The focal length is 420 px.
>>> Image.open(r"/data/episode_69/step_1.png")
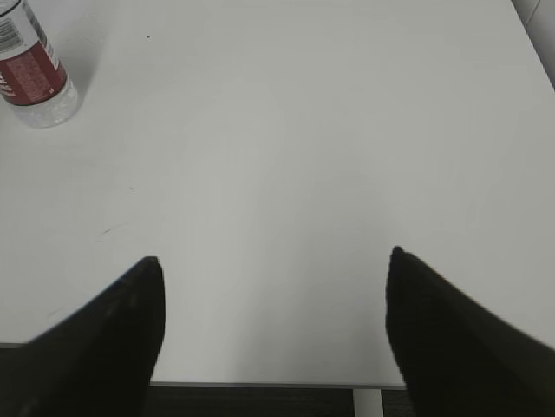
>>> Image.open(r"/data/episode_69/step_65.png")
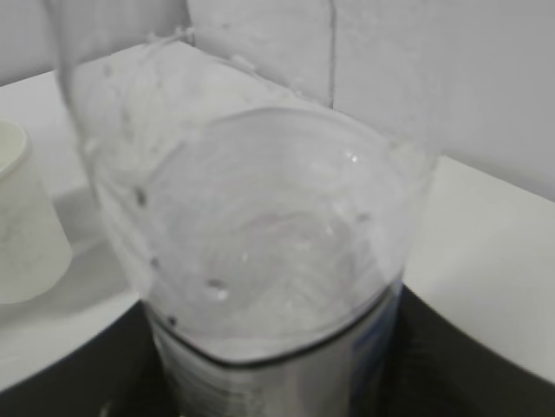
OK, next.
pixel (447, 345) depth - 0.075 meters
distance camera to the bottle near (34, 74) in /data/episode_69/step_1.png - 0.382 meters
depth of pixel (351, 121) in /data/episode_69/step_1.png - 0.431 meters
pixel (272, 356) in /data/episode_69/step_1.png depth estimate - 0.307 meters
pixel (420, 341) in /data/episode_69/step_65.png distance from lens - 0.077 meters
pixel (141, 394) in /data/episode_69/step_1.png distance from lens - 0.103 meters
